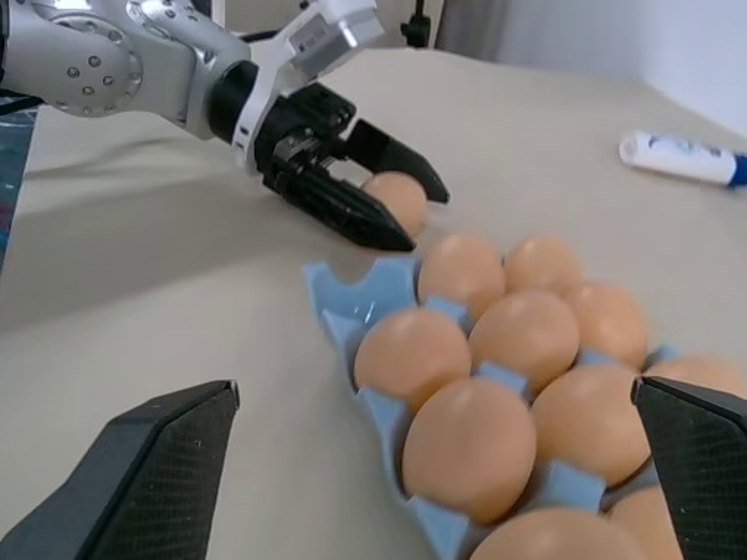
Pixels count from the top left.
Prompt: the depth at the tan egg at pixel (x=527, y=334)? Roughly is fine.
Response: I'd say 9 inches.

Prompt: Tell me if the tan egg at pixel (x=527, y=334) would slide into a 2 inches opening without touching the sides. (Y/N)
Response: Y.

